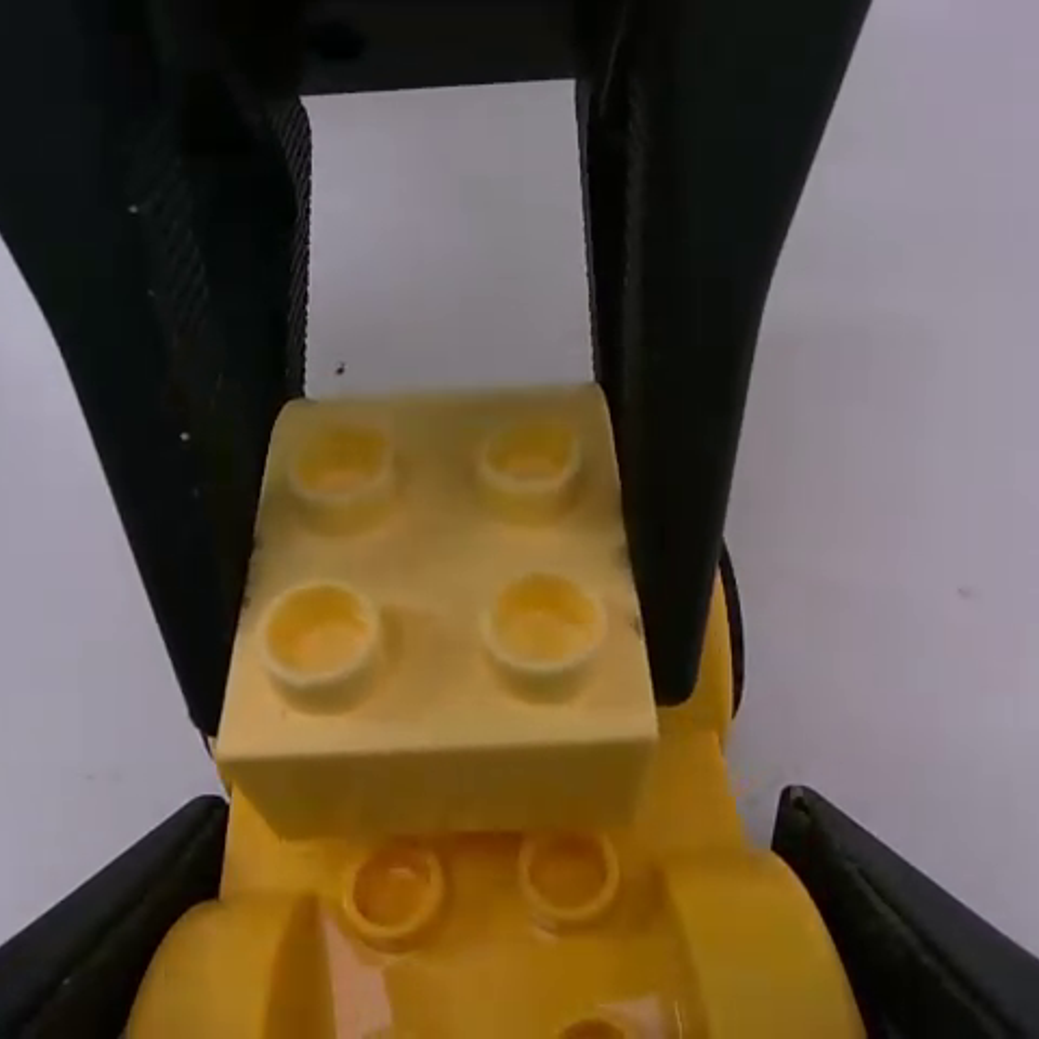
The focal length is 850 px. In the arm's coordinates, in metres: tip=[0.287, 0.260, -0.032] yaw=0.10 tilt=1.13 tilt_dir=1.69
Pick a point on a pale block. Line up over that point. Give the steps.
Pale block: at (442, 585)
Going straight down, the gripper lands at: (502, 840)
Offset right in the picture ≈ -0.004 m
Offset up in the picture ≈ 0.011 m
Picture right, in the arm's axes = (cos(yaw), sin(yaw)) = (cos(0.10), sin(0.10)) = (0.995, 0.100)
Picture up, in the arm's axes = (-sin(yaw), cos(yaw)) = (-0.100, 0.995)
Move = offset right × picture right + offset up × picture up = -0.004 × (0.995, 0.100) + 0.011 × (-0.100, 0.995) = (-0.005, 0.011) m
New position = tip + move = (0.287, 0.260) + (-0.005, 0.011) = (0.282, 0.271) m
Distance to move = √((-0.005)² + 0.011²) = 0.012 m
Lined up already (within 0.02 m)? 0.012 < 0.02, so yes
